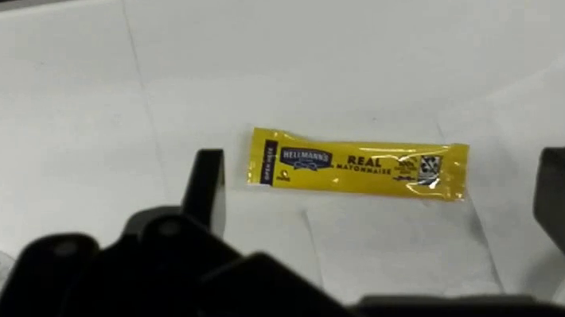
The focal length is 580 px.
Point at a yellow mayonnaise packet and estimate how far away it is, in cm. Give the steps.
Pixel: (360, 168)
Endpoints: (248, 156), (466, 174)
Apparent span = sqrt((466 - 248)**2 + (174 - 156)**2) = 219 px
True span ~ 11.1 cm
Depth = focal length * true span / apparent span = 580 * 11.1 / 219 = 29.4 cm
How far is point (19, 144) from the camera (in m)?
0.284
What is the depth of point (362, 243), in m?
0.309
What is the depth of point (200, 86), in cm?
27.9
